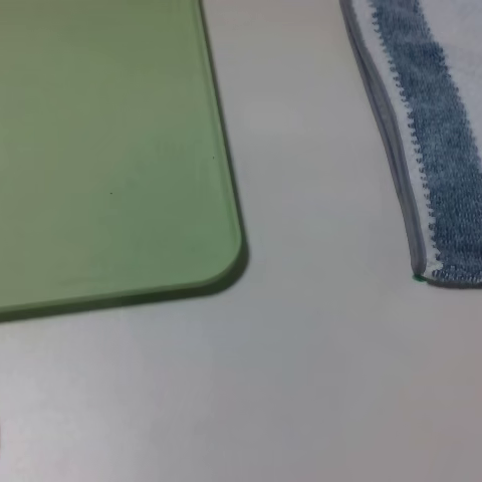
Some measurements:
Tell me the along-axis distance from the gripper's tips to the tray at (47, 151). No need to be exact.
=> around 34 cm
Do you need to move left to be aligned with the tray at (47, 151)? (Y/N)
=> Y
